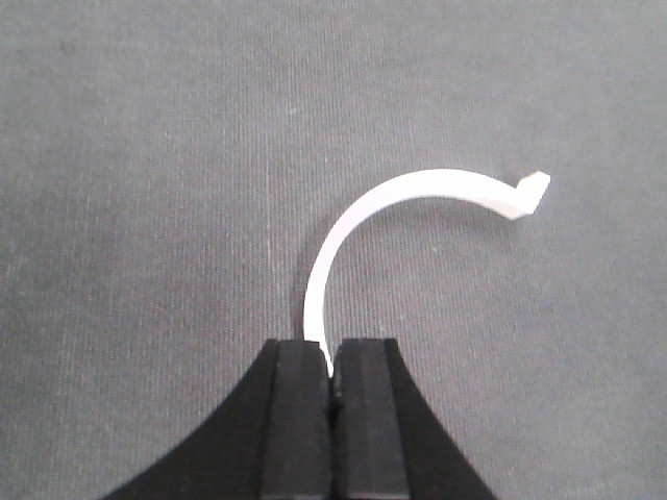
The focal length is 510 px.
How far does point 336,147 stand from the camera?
29.9 cm

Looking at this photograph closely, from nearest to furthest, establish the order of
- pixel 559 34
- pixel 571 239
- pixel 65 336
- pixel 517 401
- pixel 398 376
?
pixel 398 376, pixel 65 336, pixel 517 401, pixel 571 239, pixel 559 34

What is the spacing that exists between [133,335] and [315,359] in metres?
0.182

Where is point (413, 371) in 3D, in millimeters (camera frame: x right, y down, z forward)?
(48, 74, 269)

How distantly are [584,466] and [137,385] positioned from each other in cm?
23.1

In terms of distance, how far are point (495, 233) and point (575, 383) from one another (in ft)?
0.299

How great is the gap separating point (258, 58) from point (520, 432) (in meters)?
0.252

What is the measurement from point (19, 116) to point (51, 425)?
0.520 ft

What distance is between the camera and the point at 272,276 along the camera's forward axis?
273mm

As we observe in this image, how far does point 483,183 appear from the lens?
28.6cm

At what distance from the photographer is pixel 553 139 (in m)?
0.325

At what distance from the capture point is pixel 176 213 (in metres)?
0.274

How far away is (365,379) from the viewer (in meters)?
0.093

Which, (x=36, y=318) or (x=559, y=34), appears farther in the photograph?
(x=559, y=34)

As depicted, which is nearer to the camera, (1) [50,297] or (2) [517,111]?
(1) [50,297]

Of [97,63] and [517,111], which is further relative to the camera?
[517,111]

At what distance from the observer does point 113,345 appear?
0.826 feet

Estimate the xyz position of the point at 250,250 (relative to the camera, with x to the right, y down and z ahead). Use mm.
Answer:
(-37, 12, 275)

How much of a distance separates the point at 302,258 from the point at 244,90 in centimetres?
10.5

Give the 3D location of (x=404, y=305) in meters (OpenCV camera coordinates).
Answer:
(0.046, 0.042, 0.279)

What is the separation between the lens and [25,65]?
11.14 inches

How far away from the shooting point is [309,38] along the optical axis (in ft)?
1.037

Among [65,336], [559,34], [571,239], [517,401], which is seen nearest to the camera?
[65,336]
